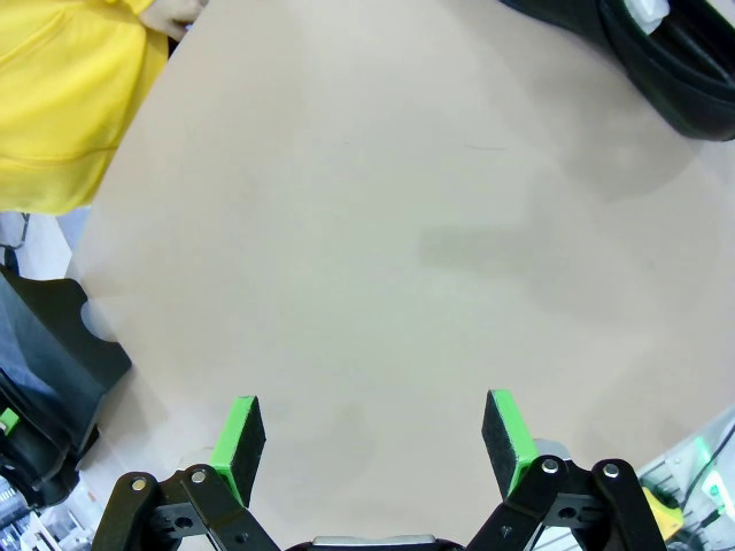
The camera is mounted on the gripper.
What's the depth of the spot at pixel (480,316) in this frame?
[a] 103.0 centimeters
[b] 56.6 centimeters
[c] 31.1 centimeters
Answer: [c]
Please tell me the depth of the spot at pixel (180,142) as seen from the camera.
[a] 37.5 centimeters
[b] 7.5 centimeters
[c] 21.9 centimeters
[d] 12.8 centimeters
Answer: [a]
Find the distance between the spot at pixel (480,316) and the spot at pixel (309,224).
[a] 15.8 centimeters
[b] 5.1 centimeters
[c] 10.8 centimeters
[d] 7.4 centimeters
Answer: [a]
